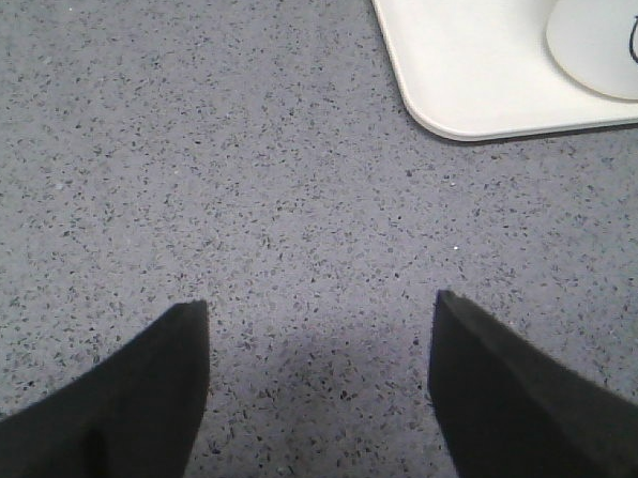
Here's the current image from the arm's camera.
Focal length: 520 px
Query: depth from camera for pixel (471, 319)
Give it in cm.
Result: approximately 10.4 centimeters
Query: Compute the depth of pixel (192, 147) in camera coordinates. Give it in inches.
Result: approximately 10.9 inches
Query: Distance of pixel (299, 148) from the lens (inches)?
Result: approximately 11.1 inches
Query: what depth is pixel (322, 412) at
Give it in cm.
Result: approximately 22.4 centimeters
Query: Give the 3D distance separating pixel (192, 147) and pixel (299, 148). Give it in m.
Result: approximately 0.057 meters
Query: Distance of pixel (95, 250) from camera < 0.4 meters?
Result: yep
